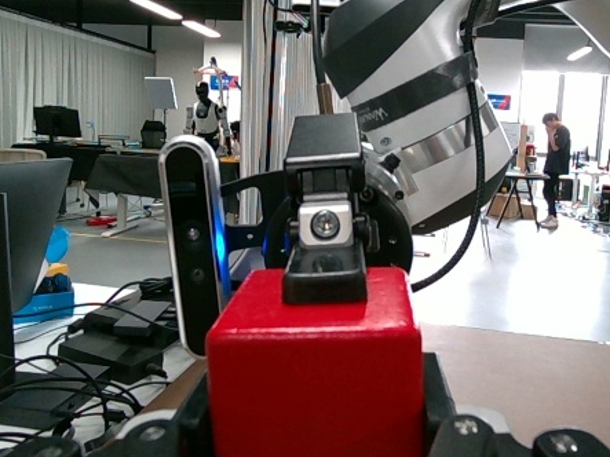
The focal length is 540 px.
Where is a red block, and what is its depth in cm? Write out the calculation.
Pixel: (317, 383)
Edge pixels: (210, 388), (422, 385)
Size in pixels = sqrt((422 - 210)^2 + (388 - 385)^2) = 212 px
True size: about 4.7 cm
Depth = focal length * true size / size in pixels = 540 * 4.7 / 212 = 12.0 cm
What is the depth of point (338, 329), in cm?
11.8
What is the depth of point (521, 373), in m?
1.064
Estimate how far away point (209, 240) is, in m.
0.281
